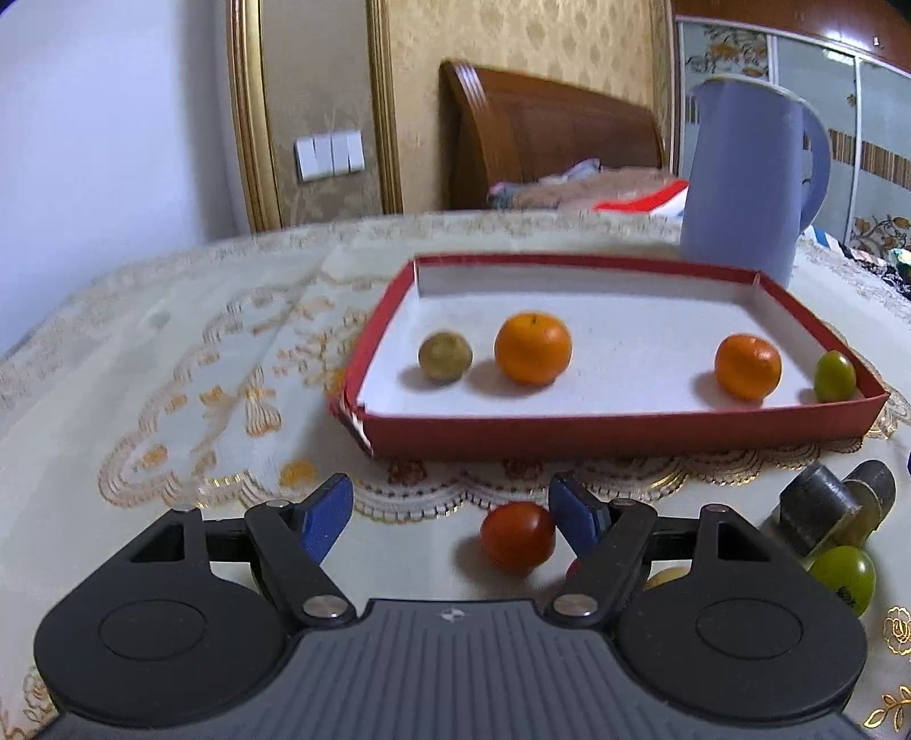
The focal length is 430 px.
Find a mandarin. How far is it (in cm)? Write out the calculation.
Location: (533, 348)
Opposite edges: (495, 343), (571, 353)
Size in pixels = √((571 − 495)² + (353 − 343)²) = 77 px
Real size ≈ 4.2 cm
Distance = focal length × real size ÷ size in pixels = 430 × 4.2 ÷ 77 = 23.5 cm
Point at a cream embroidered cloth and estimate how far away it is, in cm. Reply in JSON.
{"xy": [188, 376], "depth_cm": 26.2}
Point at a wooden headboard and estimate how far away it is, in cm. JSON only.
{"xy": [523, 129], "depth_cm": 118.9}
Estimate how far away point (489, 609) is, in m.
0.061
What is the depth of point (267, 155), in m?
0.724
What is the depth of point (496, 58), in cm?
111.7
